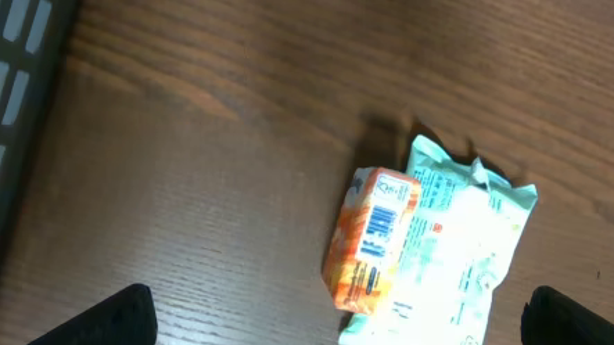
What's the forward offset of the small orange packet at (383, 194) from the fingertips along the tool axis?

5.0 inches

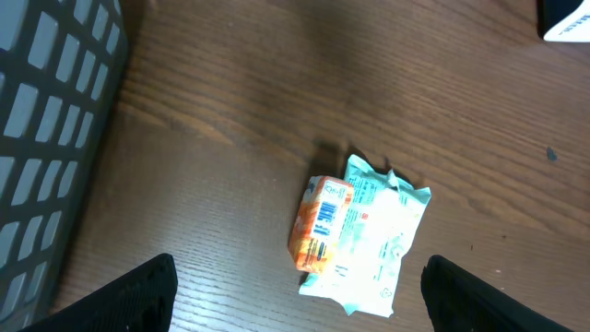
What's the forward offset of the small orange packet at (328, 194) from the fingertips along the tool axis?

5.0 inches

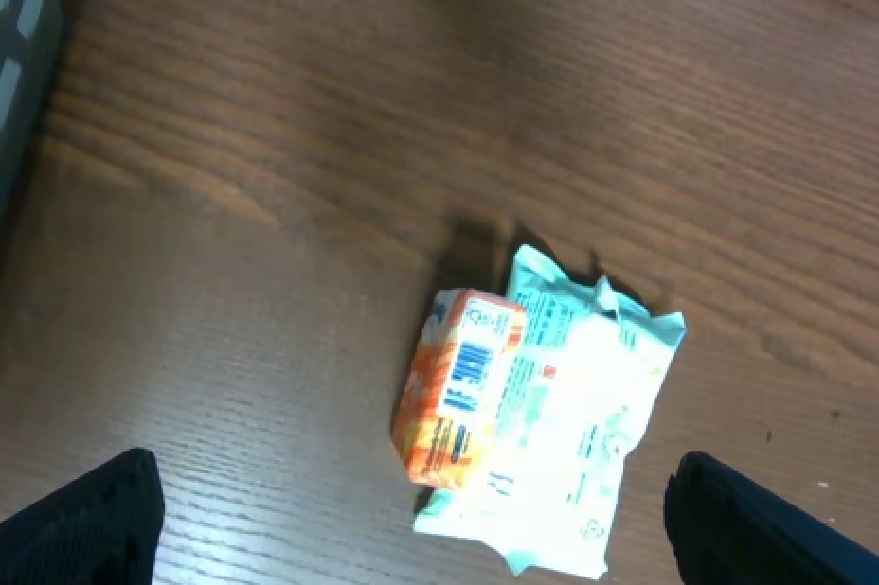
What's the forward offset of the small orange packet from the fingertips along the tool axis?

4.3 inches

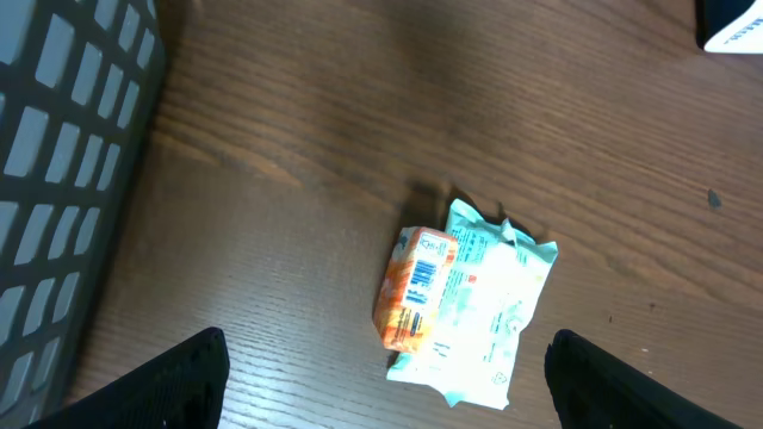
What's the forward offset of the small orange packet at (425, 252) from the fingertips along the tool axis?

5.0 inches

